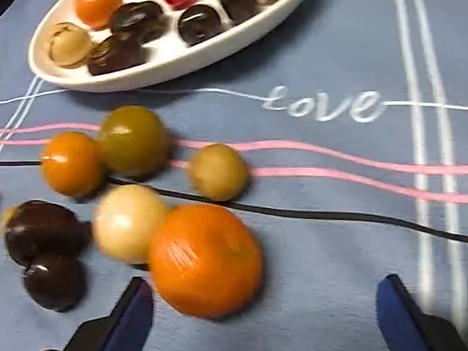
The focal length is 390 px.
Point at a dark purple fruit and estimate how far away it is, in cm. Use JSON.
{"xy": [200, 22], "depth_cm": 24.3}
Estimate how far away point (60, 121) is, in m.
0.259
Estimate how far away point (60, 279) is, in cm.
16.3
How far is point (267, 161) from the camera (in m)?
0.195
